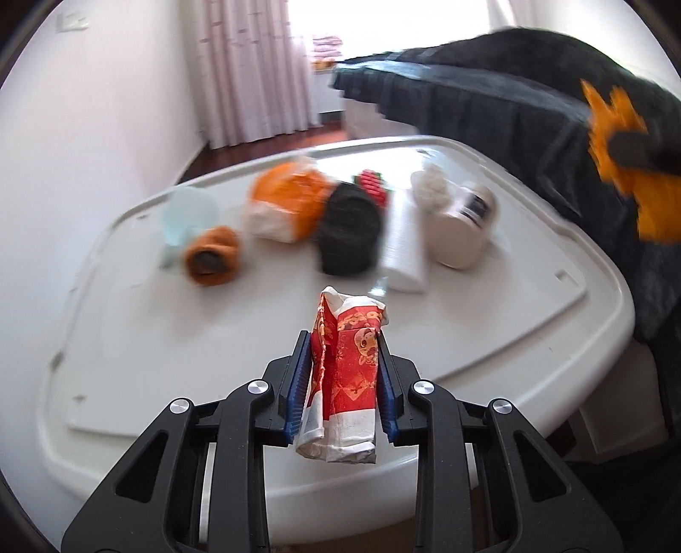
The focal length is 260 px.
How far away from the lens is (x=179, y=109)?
1104 millimetres

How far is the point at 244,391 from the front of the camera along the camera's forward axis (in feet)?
0.242

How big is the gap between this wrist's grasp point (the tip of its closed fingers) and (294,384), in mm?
51

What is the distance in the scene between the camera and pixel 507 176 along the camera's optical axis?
0.291 m

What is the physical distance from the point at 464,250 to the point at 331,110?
1993 millimetres

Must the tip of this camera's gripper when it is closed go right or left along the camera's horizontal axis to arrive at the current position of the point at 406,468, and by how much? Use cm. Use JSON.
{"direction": "right", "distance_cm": 3.1}

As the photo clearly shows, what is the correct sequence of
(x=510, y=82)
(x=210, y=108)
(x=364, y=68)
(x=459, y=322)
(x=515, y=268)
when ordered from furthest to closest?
1. (x=210, y=108)
2. (x=364, y=68)
3. (x=510, y=82)
4. (x=515, y=268)
5. (x=459, y=322)

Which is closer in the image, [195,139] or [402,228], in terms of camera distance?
[402,228]

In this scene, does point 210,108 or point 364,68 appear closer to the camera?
point 364,68

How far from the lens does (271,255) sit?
0.217m

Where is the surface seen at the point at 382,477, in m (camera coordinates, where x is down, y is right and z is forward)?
(0.098, 0.019, 0.097)

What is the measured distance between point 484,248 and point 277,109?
6.003 feet

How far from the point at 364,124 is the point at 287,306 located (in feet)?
3.567

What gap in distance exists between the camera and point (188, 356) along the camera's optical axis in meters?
0.151

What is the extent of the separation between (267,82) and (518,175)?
1.737 m

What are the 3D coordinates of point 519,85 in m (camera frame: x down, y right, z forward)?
(-0.294, 0.273, 0.249)

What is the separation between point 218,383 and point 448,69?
2.054 feet

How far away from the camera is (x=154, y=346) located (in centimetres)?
15.5

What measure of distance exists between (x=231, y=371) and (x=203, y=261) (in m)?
0.087

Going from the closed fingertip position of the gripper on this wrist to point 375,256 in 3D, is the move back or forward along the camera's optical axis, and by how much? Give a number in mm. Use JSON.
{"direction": "forward", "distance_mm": 52}

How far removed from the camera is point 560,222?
21.4 centimetres

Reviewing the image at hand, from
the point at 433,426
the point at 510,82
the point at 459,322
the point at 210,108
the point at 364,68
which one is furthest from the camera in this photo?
the point at 210,108

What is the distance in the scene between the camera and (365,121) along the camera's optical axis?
0.985m

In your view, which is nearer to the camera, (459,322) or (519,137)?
(459,322)

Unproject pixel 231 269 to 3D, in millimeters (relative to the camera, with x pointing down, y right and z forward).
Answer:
(-5, -88, 194)

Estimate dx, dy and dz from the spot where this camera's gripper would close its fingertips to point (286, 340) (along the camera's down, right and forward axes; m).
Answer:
(0.006, -0.035, 0.028)

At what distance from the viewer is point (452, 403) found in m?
0.069
